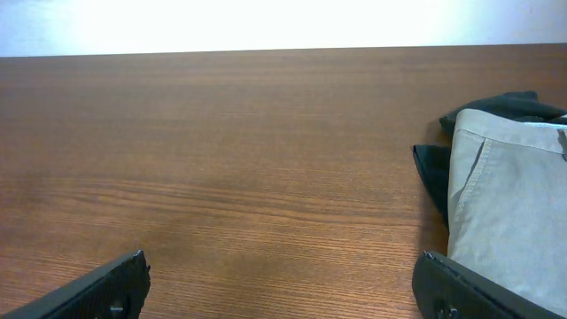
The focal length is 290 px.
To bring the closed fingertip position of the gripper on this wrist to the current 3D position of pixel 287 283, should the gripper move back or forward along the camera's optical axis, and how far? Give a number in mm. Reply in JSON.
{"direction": "forward", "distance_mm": 140}

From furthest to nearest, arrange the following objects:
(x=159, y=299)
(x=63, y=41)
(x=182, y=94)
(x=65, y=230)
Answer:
(x=63, y=41) → (x=182, y=94) → (x=65, y=230) → (x=159, y=299)

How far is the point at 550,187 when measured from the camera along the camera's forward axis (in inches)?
9.39

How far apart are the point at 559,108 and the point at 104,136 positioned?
605mm

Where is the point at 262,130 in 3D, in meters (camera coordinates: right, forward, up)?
(-0.025, 0.394, 0.038)

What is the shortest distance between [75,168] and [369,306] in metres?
0.377

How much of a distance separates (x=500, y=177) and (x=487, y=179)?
1.2 cm

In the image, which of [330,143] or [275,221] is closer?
[275,221]

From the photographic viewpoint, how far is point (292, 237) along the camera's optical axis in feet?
0.875

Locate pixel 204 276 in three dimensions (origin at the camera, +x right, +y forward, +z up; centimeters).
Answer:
(-6.6, 24.6, -10.1)

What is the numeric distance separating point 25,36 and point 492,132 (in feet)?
3.025

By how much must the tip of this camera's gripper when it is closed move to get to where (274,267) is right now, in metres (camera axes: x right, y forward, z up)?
(-0.006, 0.153, -0.059)

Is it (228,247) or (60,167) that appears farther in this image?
(60,167)

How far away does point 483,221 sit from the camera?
0.218 metres

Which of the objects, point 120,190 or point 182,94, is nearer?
point 120,190

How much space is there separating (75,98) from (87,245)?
352mm

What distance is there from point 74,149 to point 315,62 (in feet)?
1.368

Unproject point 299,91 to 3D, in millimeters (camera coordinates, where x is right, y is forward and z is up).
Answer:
(29, 465, 108)

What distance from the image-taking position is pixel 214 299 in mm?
231

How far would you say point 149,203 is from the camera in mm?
313

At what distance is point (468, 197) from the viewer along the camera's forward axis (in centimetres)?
23.8

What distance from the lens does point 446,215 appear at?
0.878 ft

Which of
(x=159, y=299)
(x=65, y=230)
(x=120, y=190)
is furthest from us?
(x=120, y=190)

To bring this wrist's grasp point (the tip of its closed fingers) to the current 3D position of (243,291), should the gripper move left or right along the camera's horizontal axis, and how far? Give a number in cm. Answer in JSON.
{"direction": "left", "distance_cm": 3.1}

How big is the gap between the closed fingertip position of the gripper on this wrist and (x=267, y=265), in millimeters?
165

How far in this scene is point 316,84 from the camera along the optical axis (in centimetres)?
47.8

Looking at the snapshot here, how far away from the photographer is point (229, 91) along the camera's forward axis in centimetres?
48.3
